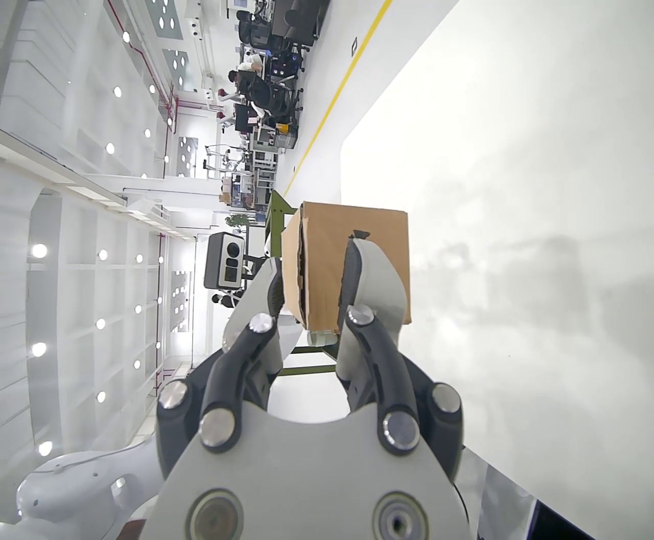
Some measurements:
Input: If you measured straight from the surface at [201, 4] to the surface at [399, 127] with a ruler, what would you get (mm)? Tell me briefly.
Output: ~6806 millimetres
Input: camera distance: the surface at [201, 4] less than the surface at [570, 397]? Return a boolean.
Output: false
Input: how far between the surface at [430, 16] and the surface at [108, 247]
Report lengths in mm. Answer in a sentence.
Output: I get 6016 millimetres.
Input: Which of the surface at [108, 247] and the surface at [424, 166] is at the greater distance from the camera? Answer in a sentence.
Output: It would be the surface at [108, 247].
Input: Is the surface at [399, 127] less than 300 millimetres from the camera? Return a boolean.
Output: false
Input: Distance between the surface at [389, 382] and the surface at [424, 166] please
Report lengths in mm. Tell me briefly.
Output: approx 389 millimetres
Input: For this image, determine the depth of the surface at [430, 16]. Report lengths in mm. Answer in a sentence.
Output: The camera is 1081 millimetres from the surface at [430, 16].
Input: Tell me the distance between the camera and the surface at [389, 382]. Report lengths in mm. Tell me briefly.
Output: About 68 millimetres.
